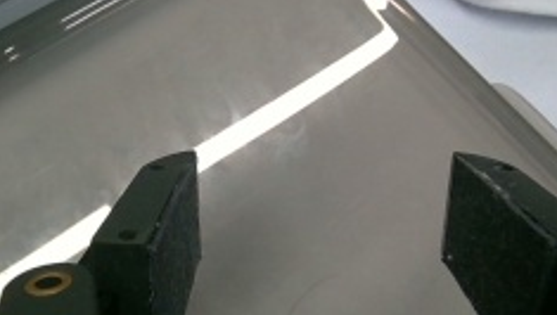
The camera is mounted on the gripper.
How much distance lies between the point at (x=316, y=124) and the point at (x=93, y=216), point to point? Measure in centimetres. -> 6.6 cm
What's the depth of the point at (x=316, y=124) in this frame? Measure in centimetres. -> 14.8 cm
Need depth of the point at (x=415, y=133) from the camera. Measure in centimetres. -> 15.3 cm
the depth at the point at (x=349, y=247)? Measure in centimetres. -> 13.5 cm
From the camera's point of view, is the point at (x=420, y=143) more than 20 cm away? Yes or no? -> no
